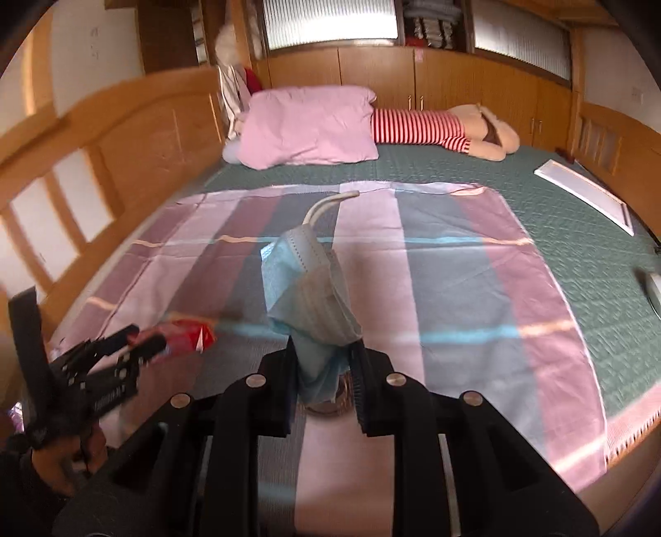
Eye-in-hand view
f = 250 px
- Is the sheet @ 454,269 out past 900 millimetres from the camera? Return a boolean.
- False
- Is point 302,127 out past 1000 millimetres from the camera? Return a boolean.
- False
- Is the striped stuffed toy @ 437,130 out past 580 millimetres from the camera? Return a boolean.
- True
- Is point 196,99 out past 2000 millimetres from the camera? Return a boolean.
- False
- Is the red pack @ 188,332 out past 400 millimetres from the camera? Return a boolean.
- False
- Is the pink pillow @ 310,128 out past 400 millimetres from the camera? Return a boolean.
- True
